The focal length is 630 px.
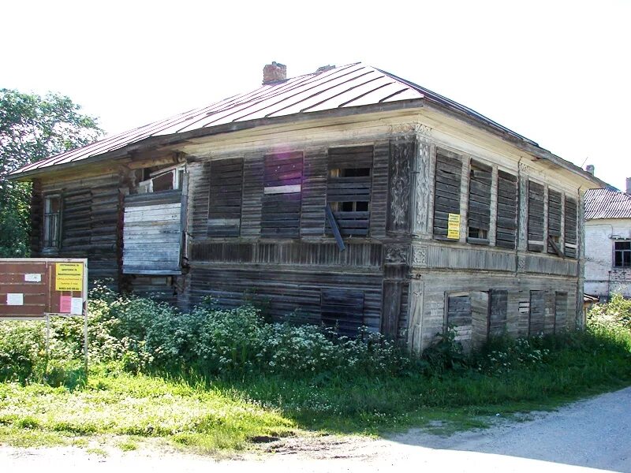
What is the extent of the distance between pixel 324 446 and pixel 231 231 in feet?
24.1

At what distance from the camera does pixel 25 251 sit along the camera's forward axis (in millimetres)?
29375

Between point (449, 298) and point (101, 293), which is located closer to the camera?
point (449, 298)

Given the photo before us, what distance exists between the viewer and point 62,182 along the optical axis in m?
17.8

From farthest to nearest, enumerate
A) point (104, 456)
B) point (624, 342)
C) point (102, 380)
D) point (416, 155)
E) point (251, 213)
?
point (624, 342)
point (251, 213)
point (416, 155)
point (102, 380)
point (104, 456)

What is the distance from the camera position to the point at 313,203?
38.9ft

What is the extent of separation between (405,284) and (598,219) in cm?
2541

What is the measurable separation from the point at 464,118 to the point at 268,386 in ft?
18.5

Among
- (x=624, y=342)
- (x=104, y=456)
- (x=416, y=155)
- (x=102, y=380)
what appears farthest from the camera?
(x=624, y=342)

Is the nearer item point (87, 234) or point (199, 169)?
point (199, 169)

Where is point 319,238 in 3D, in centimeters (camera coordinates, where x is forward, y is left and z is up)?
(1176, -8, -4)

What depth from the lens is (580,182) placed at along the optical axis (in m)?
17.2

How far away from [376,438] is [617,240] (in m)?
29.6

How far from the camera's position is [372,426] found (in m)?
7.12

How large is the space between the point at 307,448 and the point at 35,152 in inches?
1154

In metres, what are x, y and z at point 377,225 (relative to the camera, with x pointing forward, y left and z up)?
(11.08, -1.09, 0.20)

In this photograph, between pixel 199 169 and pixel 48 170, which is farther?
pixel 48 170

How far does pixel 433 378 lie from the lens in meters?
9.78

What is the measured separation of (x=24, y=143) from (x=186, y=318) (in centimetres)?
2402

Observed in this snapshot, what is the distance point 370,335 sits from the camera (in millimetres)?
10734

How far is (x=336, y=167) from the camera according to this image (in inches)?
459

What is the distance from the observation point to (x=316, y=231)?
1178 cm

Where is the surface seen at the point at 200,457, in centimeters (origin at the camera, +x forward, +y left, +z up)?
(584, 107, -206)
